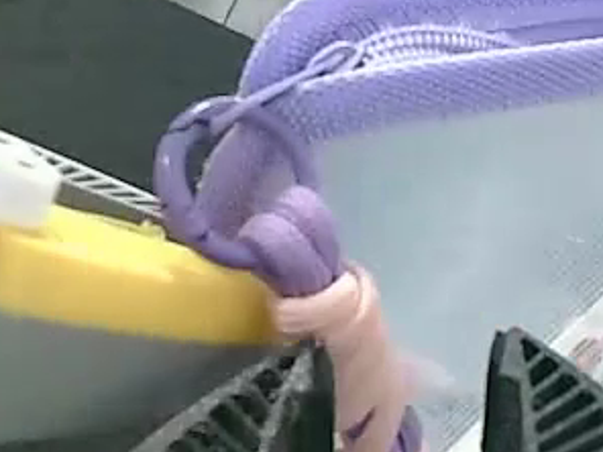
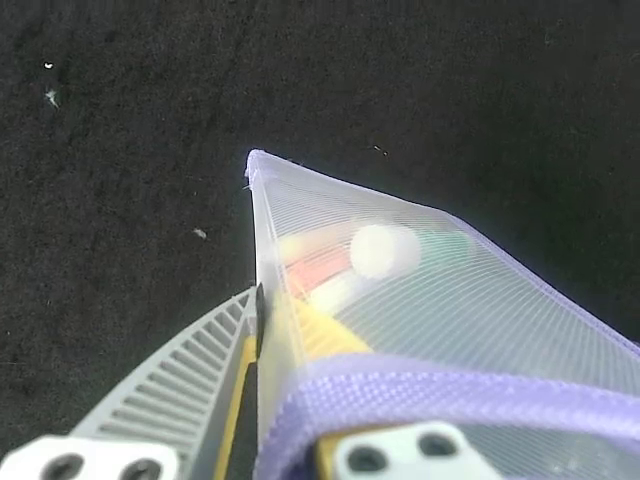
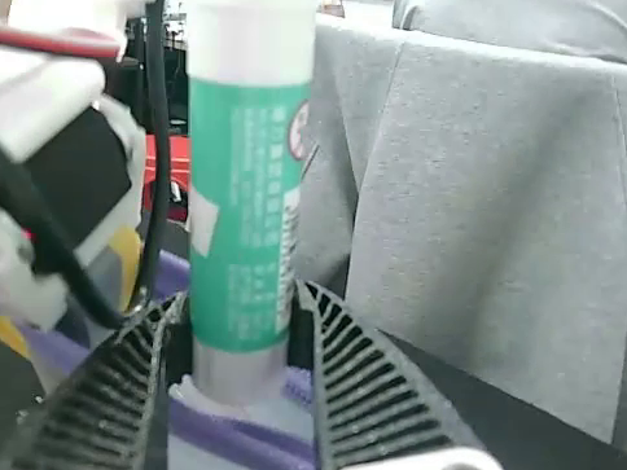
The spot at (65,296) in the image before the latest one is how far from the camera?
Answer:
Roughly 263 mm.
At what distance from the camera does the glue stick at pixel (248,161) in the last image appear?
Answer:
It's roughly 100 mm from the lens.
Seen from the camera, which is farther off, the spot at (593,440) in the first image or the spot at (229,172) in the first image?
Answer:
I'd go with the spot at (229,172) in the first image.
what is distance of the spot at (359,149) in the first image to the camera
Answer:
That's 152 mm.
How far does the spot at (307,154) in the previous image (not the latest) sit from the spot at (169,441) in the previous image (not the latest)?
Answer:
I'd say 213 mm.
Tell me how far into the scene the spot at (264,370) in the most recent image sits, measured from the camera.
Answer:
Roughly 121 mm from the viewpoint.
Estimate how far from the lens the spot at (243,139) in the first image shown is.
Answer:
About 142 mm.
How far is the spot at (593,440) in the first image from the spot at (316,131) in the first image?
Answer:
I get 65 mm.
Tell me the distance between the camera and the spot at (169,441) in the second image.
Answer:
Approximately 78 mm.
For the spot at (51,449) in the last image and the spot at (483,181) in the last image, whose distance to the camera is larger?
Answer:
It would be the spot at (483,181) in the last image.
